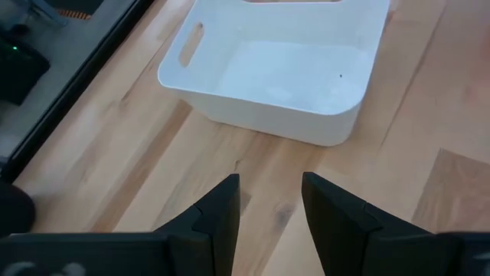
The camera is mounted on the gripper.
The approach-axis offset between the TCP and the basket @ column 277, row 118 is 5 in.
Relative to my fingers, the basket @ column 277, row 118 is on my right.
